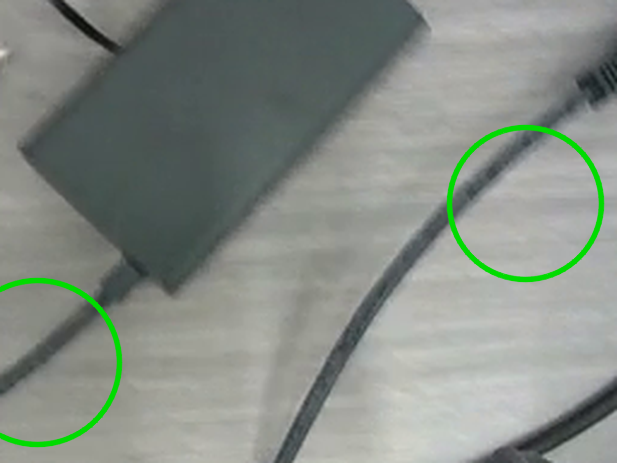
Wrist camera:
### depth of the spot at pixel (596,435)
Around 29.7 cm.

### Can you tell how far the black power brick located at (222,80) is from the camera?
Maybe 26.2 cm.

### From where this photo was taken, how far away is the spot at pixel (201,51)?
The camera is 26.2 cm from the spot at pixel (201,51).

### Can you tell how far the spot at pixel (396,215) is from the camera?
Maybe 30.1 cm.

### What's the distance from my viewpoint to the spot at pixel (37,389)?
Approximately 28.4 cm.

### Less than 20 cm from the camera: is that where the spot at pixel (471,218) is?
no

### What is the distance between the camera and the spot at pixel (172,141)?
About 25.9 cm.

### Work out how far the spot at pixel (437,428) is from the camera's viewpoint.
Roughly 29.3 cm from the viewpoint.

